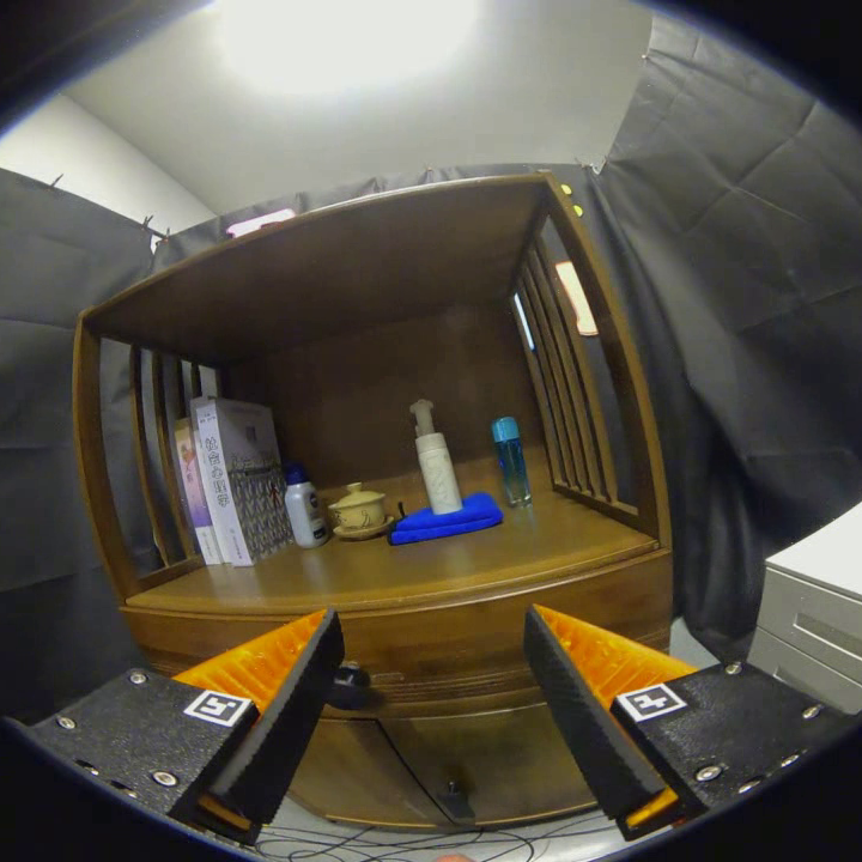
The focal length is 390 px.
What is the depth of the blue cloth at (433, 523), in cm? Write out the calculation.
True size ≈ 14.1 cm
Edges: (389, 536), (497, 505)
Size in the image = √((497 - 389)² + (536 - 505)²) = 112 px
Depth = focal length × true size / size in the image = 390 × 14.1 / 112 = 49.1 cm
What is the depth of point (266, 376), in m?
0.671
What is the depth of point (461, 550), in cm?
39.3
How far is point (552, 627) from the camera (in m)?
0.122
